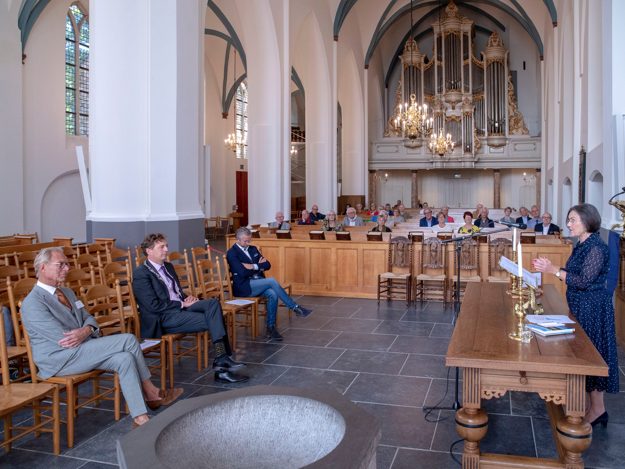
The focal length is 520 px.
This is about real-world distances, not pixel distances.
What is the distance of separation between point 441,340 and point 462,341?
2.85m

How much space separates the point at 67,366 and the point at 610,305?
10.8ft

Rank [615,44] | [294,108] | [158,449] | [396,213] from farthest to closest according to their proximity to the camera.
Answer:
[294,108]
[396,213]
[615,44]
[158,449]

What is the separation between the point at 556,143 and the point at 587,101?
5557 millimetres

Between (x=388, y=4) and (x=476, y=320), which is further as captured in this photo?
(x=388, y=4)

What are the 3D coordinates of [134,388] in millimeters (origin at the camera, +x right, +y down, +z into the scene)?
(-1088, 938, 3151)

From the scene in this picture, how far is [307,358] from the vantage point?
190 inches

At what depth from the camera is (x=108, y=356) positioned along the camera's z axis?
10.4 ft

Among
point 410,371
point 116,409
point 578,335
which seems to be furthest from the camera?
point 410,371

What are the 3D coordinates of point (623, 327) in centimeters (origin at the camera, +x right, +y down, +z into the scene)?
(305, 91, 516)

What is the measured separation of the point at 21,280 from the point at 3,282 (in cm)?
186

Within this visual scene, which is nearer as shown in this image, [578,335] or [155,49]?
[578,335]

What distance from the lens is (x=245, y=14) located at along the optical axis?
467 inches

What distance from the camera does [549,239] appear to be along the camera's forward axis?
8083 millimetres

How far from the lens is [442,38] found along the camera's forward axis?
835 inches

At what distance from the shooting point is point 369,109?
22.4m

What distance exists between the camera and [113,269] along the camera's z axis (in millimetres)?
4718

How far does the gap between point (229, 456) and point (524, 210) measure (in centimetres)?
1259

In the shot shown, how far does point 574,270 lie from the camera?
3.31 m

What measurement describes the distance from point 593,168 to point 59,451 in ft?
29.5

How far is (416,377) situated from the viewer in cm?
428

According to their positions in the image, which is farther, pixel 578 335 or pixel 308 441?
pixel 578 335

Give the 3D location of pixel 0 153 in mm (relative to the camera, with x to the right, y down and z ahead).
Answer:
(-6858, -1770, 11309)
